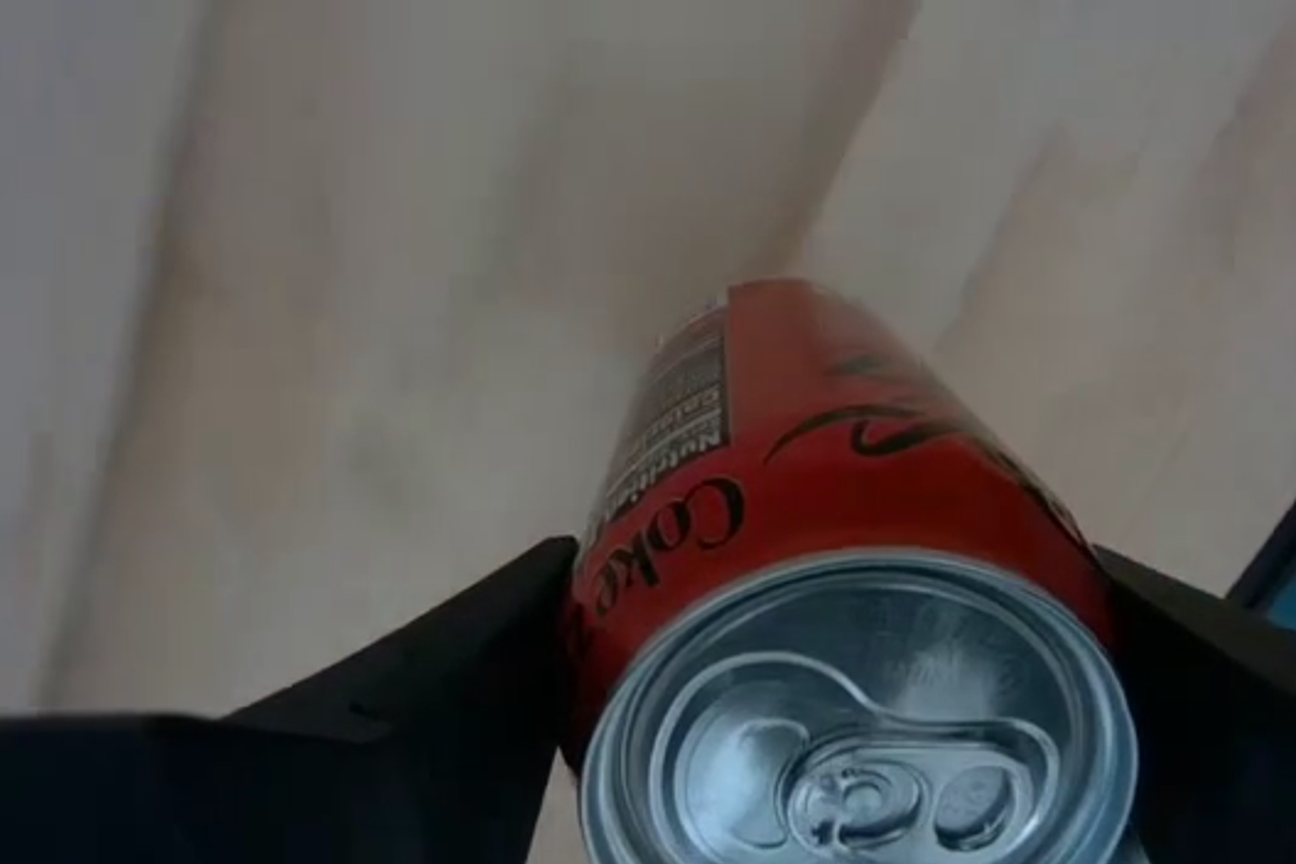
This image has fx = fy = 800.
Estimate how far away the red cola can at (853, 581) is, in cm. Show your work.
Physical size ≈ 5.5 cm
Edge pixels: (575, 581), (1100, 581)
Size in pixels = 1100 - 575 = 525 px
Depth = focal length × physical size / size in pixels = 800 × 5.5 / 525 = 8.4 cm
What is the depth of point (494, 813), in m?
0.073
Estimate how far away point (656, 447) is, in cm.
9.6
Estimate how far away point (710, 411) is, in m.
0.097
